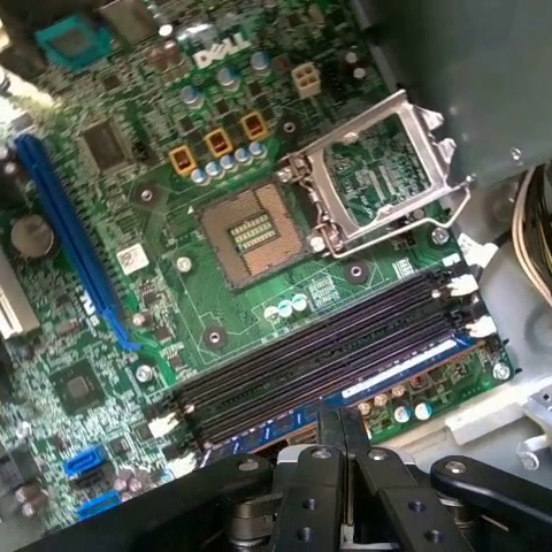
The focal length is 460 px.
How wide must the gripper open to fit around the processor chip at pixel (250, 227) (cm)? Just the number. 3.8
